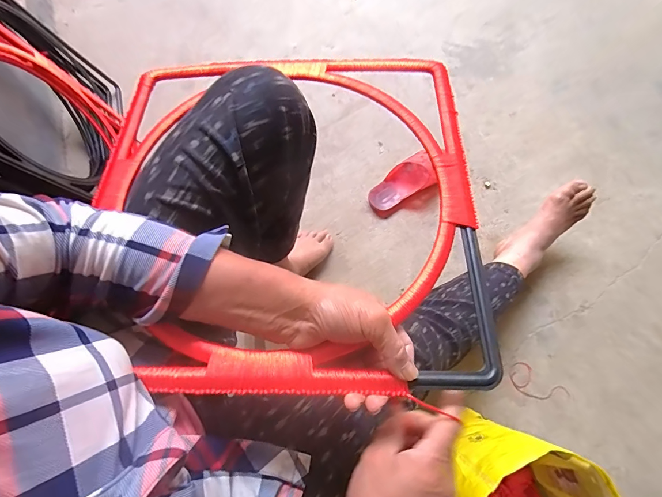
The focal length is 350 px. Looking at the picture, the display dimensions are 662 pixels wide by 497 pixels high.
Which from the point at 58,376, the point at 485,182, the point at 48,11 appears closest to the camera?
the point at 58,376

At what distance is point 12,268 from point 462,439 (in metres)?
0.60

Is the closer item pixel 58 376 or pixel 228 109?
pixel 58 376

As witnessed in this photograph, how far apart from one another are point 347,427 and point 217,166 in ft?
1.08

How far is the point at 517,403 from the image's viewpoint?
0.71 meters

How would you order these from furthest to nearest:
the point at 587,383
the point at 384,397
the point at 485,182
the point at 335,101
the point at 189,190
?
the point at 335,101 > the point at 485,182 > the point at 587,383 > the point at 189,190 > the point at 384,397

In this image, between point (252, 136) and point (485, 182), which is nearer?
point (252, 136)

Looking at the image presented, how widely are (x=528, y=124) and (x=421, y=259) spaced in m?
0.48

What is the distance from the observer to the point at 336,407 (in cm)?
41.9

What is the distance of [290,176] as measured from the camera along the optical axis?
455 mm

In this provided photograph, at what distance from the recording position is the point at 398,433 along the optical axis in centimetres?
32.3

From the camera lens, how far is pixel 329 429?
1.304 feet

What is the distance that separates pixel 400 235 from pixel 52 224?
0.67 m

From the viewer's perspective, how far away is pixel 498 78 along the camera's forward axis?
3.164 ft

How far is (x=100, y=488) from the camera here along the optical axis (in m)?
0.22

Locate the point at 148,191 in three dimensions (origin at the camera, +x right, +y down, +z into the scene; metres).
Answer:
(-0.200, -0.063, 0.387)

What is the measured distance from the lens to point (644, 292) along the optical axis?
30.49 inches

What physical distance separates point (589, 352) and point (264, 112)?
0.80 meters

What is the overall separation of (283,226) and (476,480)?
1.442 feet

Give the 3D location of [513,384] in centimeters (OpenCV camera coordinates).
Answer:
(37.3, 27.8, 72.4)

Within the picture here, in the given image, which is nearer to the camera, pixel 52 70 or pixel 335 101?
pixel 52 70

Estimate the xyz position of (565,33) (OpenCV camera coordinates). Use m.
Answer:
(0.663, -0.610, 0.999)

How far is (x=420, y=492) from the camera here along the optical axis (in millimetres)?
270
